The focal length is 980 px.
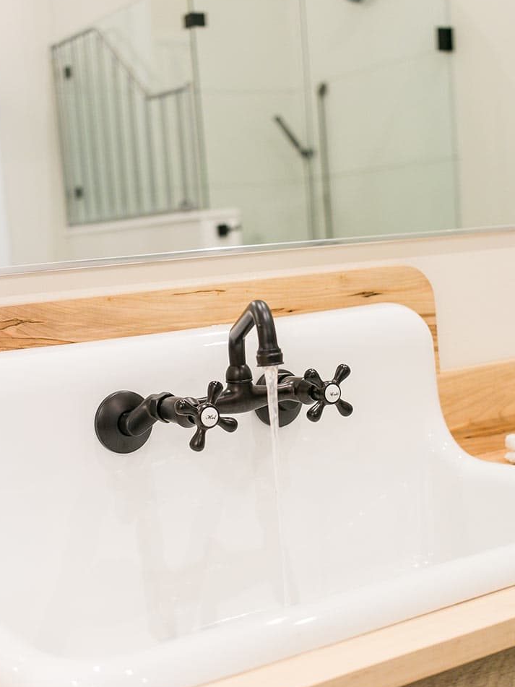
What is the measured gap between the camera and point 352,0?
1.37m

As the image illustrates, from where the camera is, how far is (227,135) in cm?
124

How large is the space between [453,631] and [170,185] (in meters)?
0.69

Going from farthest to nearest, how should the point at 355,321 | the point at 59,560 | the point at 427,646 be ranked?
the point at 355,321, the point at 59,560, the point at 427,646

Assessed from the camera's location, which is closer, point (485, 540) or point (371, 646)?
point (371, 646)

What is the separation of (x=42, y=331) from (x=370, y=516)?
0.45 m

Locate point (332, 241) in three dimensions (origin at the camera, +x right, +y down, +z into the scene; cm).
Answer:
(10, -14, 132)

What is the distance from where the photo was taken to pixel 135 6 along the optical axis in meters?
1.18

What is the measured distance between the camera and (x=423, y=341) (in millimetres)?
1284

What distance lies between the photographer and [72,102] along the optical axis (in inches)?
44.8

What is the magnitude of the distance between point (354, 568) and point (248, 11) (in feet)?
2.33

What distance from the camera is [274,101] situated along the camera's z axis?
1.28m

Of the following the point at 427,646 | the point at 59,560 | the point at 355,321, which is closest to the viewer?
the point at 427,646

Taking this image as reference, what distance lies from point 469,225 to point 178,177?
0.48 metres

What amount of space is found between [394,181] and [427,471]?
42 cm

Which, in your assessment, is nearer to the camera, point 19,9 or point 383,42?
point 19,9

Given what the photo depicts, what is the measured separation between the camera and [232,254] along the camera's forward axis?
124 centimetres

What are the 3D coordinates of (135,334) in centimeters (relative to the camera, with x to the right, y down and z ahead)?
(-14, -1, 115)

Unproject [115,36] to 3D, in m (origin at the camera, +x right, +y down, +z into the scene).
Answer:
(-0.17, -0.36, 1.16)

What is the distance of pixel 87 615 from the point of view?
100 centimetres

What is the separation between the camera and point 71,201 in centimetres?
114

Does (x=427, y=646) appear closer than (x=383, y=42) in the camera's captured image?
Yes

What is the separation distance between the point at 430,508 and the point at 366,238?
1.26ft
